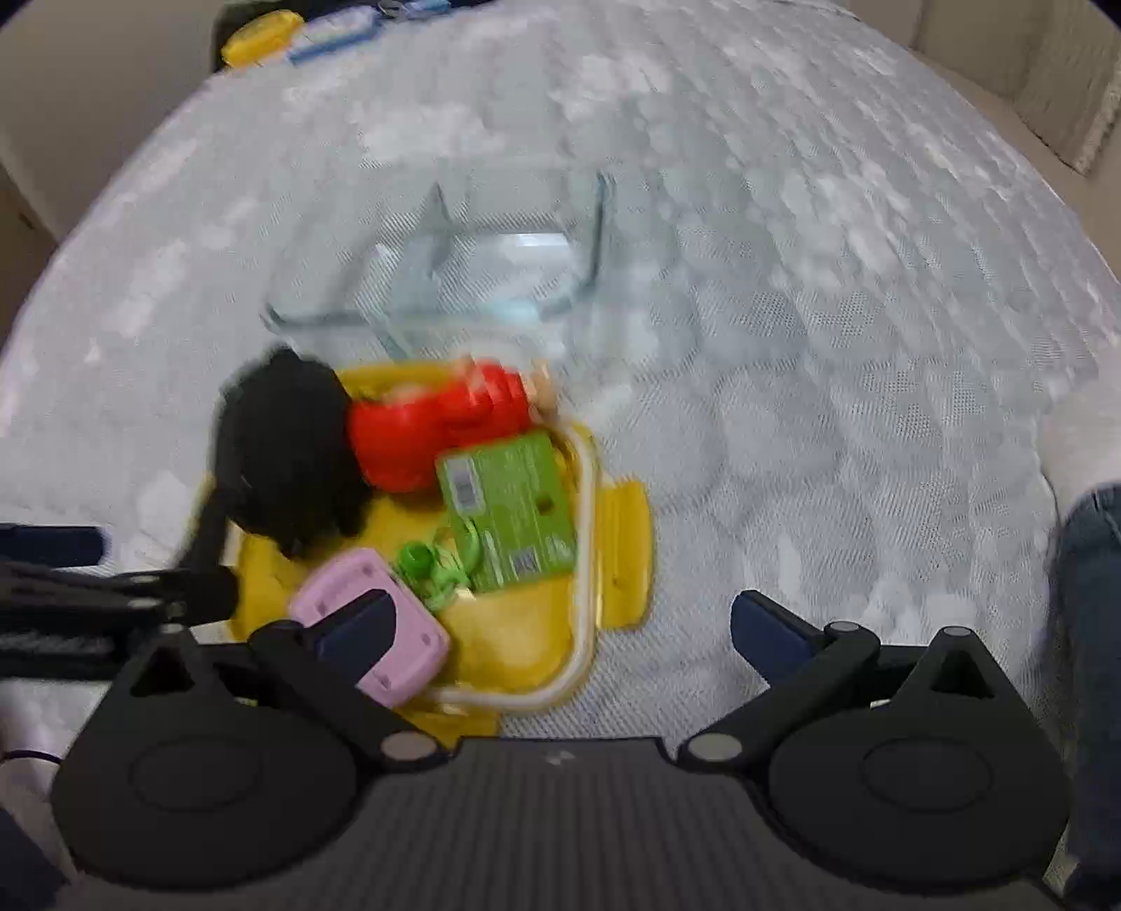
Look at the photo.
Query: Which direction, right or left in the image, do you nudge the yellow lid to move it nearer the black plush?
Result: Left.
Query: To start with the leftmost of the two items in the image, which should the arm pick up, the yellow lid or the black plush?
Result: The black plush.
